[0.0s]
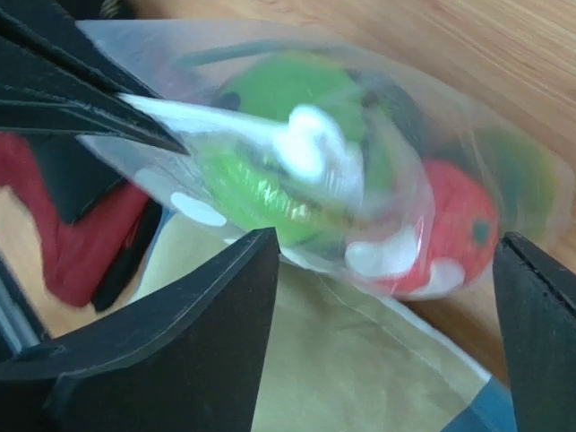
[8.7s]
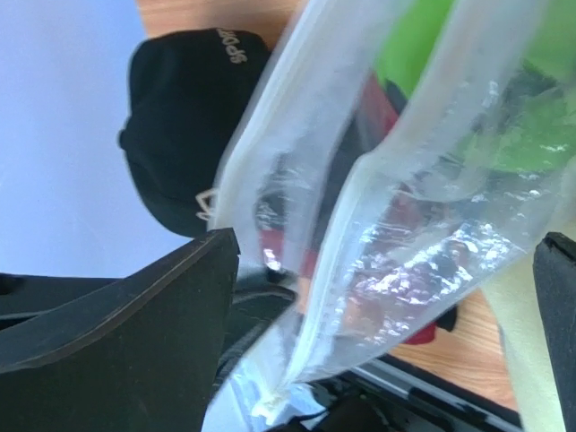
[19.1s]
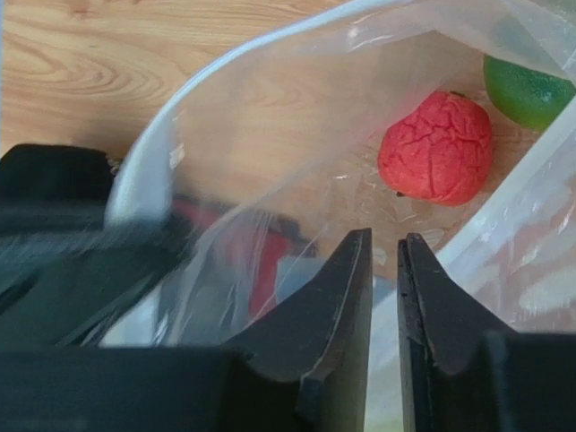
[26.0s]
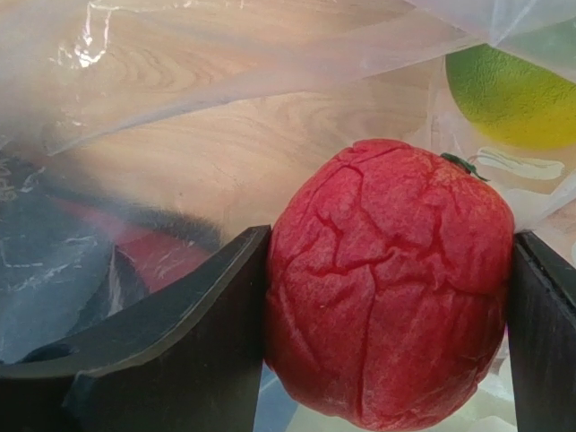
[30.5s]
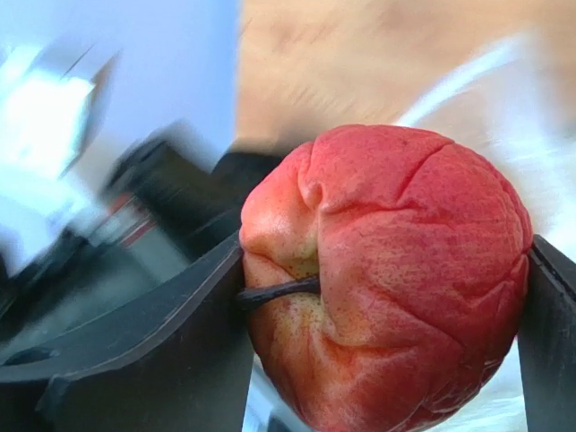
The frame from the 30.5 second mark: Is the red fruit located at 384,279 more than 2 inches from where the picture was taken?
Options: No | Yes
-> Yes
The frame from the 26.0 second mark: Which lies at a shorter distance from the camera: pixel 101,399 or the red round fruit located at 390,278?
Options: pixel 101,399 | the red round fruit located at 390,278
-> pixel 101,399
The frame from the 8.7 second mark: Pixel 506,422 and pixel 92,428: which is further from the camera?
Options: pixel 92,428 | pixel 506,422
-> pixel 506,422
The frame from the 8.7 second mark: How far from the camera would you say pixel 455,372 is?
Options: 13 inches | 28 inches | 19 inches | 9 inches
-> 19 inches
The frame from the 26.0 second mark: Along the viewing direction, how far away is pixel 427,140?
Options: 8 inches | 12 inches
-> 12 inches
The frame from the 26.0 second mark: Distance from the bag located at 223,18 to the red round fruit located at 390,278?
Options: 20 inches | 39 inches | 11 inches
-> 11 inches
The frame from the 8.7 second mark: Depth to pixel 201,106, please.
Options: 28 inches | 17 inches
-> 17 inches
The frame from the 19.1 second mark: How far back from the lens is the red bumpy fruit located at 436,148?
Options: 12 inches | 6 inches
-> 12 inches
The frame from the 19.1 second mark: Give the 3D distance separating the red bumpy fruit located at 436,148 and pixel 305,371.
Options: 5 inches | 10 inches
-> 10 inches
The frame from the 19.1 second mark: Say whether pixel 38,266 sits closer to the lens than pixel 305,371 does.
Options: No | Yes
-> No
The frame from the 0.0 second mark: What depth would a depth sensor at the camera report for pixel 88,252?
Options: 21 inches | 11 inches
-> 21 inches
